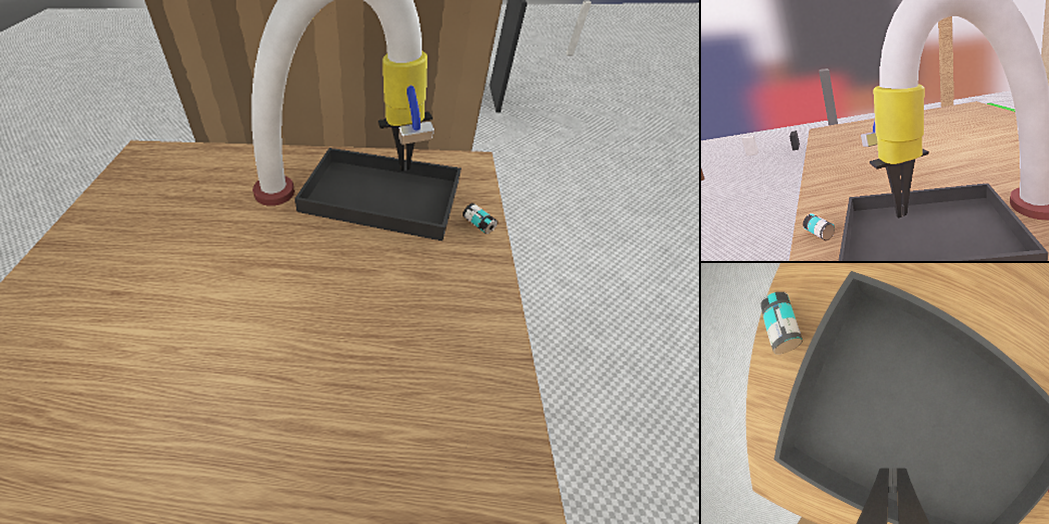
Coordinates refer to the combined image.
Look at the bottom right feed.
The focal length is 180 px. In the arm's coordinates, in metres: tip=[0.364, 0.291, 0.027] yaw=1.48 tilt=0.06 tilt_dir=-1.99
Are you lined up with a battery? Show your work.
Battery: pixel (780, 322)
Spot straight below the gripper: (896, 439)
Offset right in the picture ≈ -0.108 m
Offset up in the picture ≈ 0.121 m
Picture right, in the arm's axes = (cos(yaw), sin(yaw)) = (cos(1.48), sin(1.48)) = (0.091, 0.996)
Picture up, in the arm's axes = (-sin(yaw), cos(yaw)) = (-0.996, 0.091)
Move = offset right × picture right + offset up × picture up = -0.108 × (0.091, 0.996) + 0.121 × (-0.996, 0.091) = (-0.130, -0.097) m
Target = tip + move = (0.364, 0.291) + (-0.130, -0.097) = (0.234, 0.194) m
Distance to move = √((-0.130)² + (-0.097)²) = 0.162 m
Lined up (within 0.02 m)? 0.162 ≥ 0.02, so no
